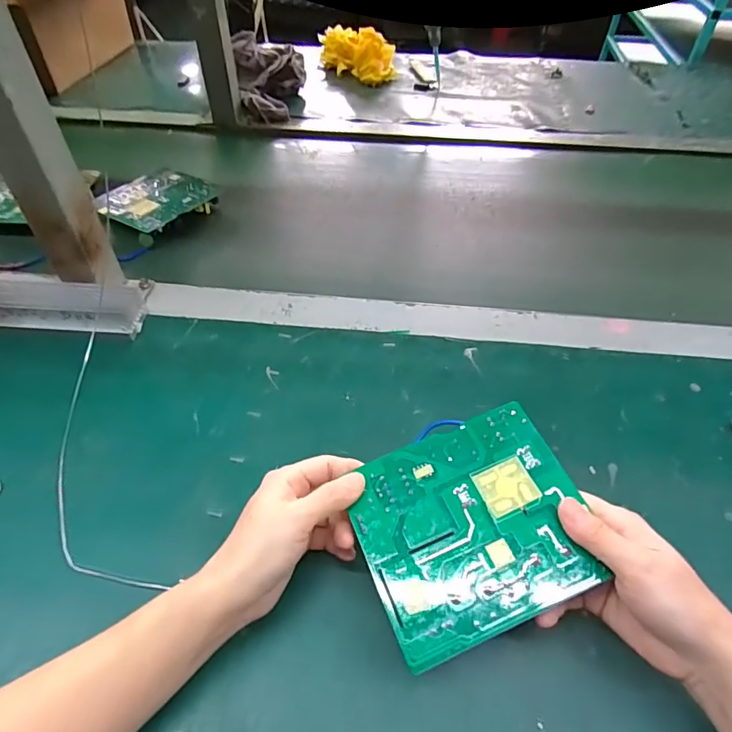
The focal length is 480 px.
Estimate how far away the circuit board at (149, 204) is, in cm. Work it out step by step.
Opposite edges: (96, 203), (217, 194)
True size ≈ 15.4 cm
Size in pixels = √((217 − 96)² + (203 − 194)²) = 121 px
Distance = focal length × true size ÷ size in pixels = 480 × 15.4 ÷ 121 = 61.1 cm
